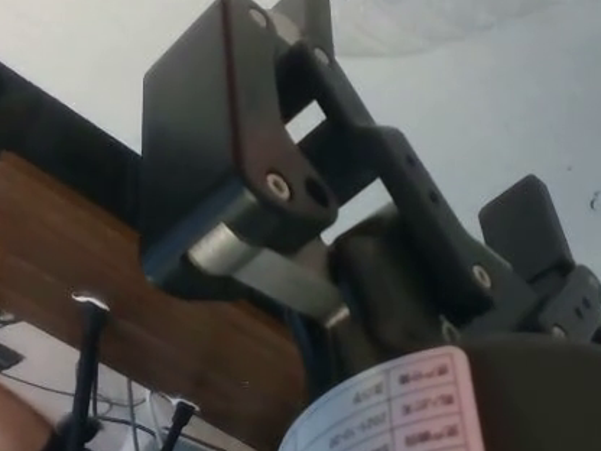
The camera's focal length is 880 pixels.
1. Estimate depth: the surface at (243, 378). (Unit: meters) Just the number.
0.960
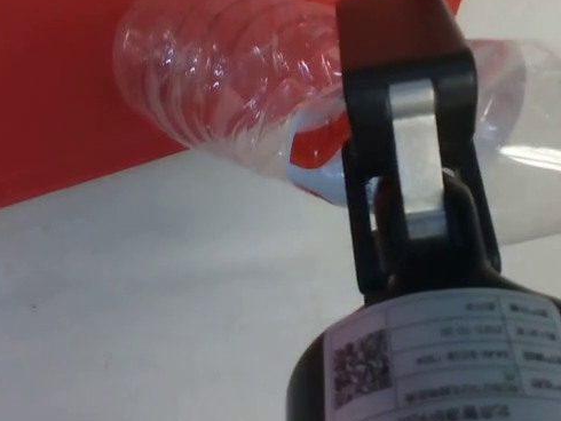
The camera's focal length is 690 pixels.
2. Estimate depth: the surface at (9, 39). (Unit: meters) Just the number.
0.353
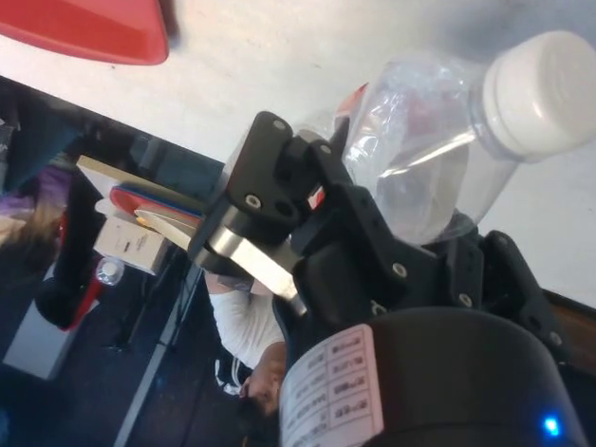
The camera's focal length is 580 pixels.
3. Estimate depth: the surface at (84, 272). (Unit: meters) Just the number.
2.706
